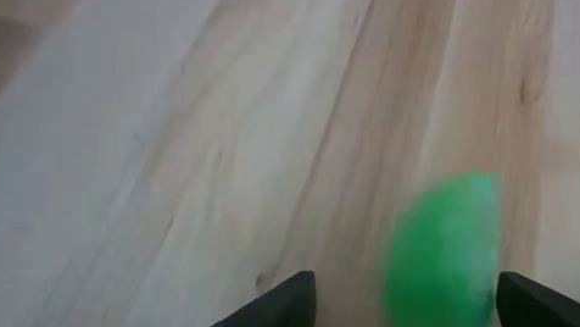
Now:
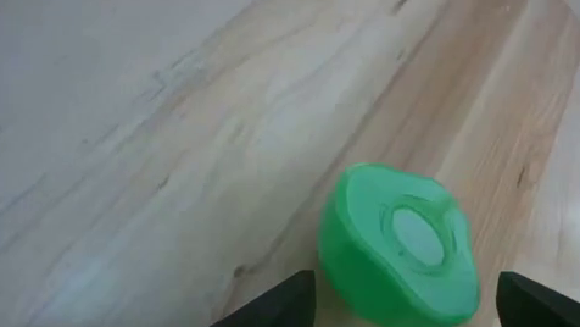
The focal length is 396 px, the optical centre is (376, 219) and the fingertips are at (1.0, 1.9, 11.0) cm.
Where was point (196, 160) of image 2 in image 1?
[191, 196]
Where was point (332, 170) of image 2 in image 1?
[318, 158]
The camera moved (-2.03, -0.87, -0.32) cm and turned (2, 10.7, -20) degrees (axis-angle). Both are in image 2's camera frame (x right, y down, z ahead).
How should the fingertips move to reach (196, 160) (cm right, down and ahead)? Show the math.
Match in image 1: (191, 196)
Lens distortion: small
With the camera's turn undone = (191, 196) rotated by (-2, -10.7, 20) degrees = (113, 126)
Disparity in x = 113 - 196 = -83 px
Pixels from centre = 113 - 376 = -263 px
Depth = (focal length × move right - pixels from centre × move ahead) / disparity = (396 × (-2.03) - (-263) × (-0.32)) / (-83) = (-803.88 - 84.16) / (-83) = -888.04 / (-83) = 10.7 cm
Right of the camera = (x - centre x) × depth / focal length = (196 - 376) × 10.7 / 396 = -4.9 cm
Down from the camera = (y - centre y) × depth / focal length = (160 - 219) × 10.7 / 396 = -1.6 cm
Offset = (right, down, depth) - fingertips = (-4.9, -1.6, 10.7) - (1.0, 1.9, 11.0) = (-5.9, -3.5, -0.3) cm
Would closing now pinch that exact spot? no
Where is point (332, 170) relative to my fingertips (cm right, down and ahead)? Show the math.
Match in image 1: (318, 158)
Lens distortion: small
With the camera's turn undone = (318, 158) rotated by (-2, -10.7, 20) degrees = (265, 140)
Disparity in x = 265 - 332 = -67 px
Pixels from centre = 265 - 376 = -111 px
Depth = (focal length × move right - pixels from centre × move ahead) / disparity = (396 × (-2.03) - (-111) × (-0.32)) / (-67) = (-803.88 - 35.52) / (-67) = -839.4 / (-67) = 12.5 cm
Right of the camera = (x - centre x) × depth / focal length = (332 - 376) × 12.5 / 396 = -1.4 cm
Down from the camera = (y - centre y) × depth / focal length = (170 - 219) × 12.5 / 396 = -1.5 cm
Offset = (right, down, depth) - fingertips = (-1.4, -1.5, 12.5) - (1.0, 1.9, 11.0) = (-2.4, -3.4, 1.5) cm
Would closing now pinch that exact spot? no
